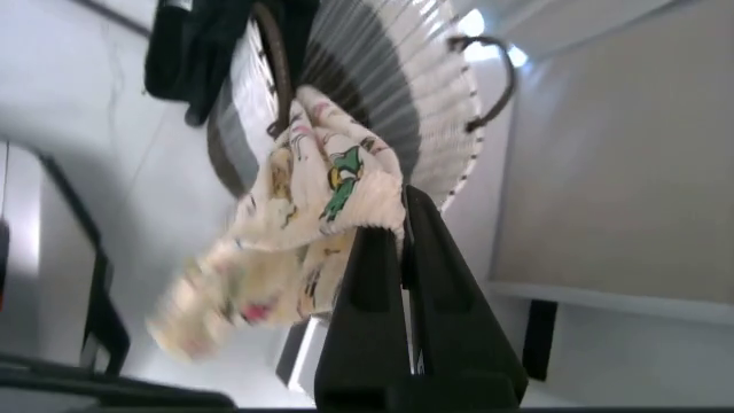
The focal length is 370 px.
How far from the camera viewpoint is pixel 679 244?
31.01 inches

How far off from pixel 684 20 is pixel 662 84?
0.168m

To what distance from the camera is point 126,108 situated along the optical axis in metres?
0.723

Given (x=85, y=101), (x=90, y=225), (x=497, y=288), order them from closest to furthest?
(x=90, y=225) < (x=85, y=101) < (x=497, y=288)

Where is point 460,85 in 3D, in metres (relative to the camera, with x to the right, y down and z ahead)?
(0.145, -0.181, 0.555)

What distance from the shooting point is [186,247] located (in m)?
0.756

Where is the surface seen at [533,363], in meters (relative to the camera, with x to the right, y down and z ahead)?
(0.509, 0.472, 1.098)

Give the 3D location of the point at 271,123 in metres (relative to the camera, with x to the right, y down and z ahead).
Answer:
(-0.101, -0.089, 0.401)

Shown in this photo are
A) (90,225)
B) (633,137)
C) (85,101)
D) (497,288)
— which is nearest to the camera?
(90,225)

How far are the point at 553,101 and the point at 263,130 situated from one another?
3.428 feet

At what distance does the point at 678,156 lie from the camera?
0.841 m

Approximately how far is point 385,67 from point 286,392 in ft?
2.385

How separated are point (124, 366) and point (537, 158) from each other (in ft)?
3.886

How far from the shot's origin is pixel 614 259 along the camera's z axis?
87.7 centimetres

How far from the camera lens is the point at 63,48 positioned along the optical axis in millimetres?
682

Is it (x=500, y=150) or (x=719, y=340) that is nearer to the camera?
(x=719, y=340)

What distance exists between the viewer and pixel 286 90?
13.74 inches

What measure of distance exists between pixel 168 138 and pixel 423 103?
519mm

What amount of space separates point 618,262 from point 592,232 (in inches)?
3.82

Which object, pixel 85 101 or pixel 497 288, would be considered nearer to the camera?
pixel 85 101

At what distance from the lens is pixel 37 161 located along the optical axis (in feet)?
1.484

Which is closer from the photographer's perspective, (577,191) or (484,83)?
(577,191)

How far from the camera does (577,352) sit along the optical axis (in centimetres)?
100.1
